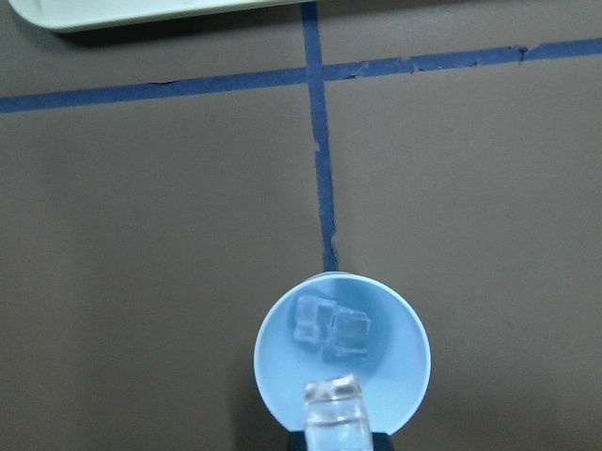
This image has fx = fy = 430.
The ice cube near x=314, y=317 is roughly 22 millimetres across.
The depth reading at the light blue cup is 222 millimetres.
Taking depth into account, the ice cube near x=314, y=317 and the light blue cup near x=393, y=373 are 57 millimetres apart.
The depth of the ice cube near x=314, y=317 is 258 millimetres.
